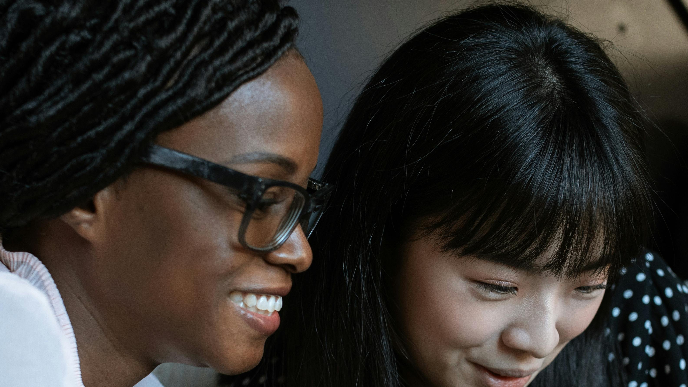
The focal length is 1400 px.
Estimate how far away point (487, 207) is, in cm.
109.8
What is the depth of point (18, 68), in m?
0.940
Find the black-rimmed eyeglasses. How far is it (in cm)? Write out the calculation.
Location: (255, 197)
Edge pixels: (148, 152), (315, 226)
Apparent size = √((315 − 148)² + (226 − 152)²) = 183 px
True size ≈ 12.8 cm
Depth = focal length × true size ÷ apparent size = 1400 × 12.8 ÷ 183 = 97.9 cm
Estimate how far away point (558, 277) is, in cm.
112.0
